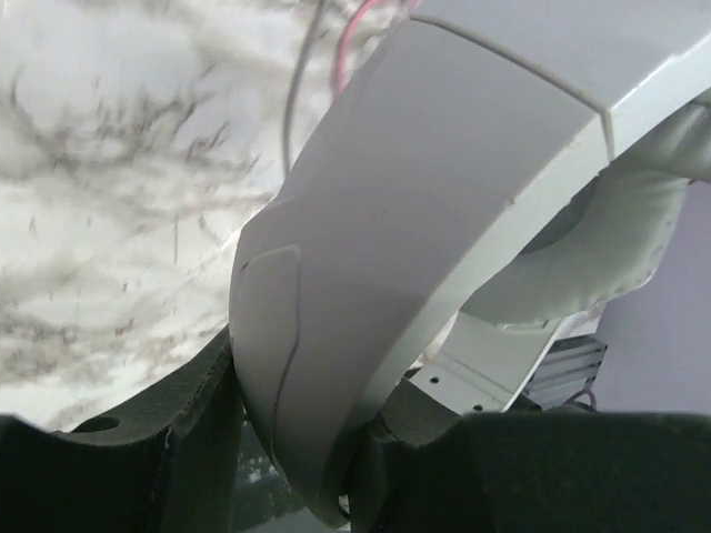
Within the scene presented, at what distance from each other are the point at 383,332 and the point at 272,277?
0.085 ft

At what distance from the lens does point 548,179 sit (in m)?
0.07

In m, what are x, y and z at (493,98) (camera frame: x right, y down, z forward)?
(0.021, -0.026, 0.075)

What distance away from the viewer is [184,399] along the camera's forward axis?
0.279 ft

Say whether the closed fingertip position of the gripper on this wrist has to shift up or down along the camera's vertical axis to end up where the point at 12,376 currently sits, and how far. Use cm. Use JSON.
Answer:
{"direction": "down", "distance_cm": 4.7}

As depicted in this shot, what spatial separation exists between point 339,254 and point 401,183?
1.5cm

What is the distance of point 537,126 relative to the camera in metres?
0.07

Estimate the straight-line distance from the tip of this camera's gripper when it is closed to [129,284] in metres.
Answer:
0.20

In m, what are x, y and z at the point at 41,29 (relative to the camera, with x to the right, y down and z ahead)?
(-0.157, -0.119, 0.228)

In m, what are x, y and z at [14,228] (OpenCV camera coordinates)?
(-0.188, -0.021, 0.249)

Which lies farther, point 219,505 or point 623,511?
point 219,505

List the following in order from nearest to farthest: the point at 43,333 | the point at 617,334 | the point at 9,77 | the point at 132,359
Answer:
the point at 9,77 < the point at 43,333 < the point at 132,359 < the point at 617,334

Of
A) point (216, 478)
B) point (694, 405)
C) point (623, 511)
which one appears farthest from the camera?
point (694, 405)

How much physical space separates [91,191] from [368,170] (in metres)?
0.24

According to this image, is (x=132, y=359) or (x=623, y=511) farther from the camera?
(x=132, y=359)

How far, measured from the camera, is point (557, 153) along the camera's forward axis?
0.07 metres

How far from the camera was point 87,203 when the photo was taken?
268mm

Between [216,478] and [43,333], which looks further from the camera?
[43,333]

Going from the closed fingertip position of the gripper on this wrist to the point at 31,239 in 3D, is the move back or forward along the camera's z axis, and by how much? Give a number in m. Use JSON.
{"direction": "forward", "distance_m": 0.108}

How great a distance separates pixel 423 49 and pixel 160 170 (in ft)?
0.81

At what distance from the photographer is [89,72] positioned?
0.810 feet

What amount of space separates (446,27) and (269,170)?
267 millimetres

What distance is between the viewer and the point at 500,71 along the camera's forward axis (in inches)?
2.99

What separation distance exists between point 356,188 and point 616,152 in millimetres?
39

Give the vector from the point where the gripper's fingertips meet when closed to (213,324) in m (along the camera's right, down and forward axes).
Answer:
(-0.087, 0.023, 0.204)

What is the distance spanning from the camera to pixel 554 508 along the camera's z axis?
1.24 inches

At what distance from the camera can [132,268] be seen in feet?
0.98
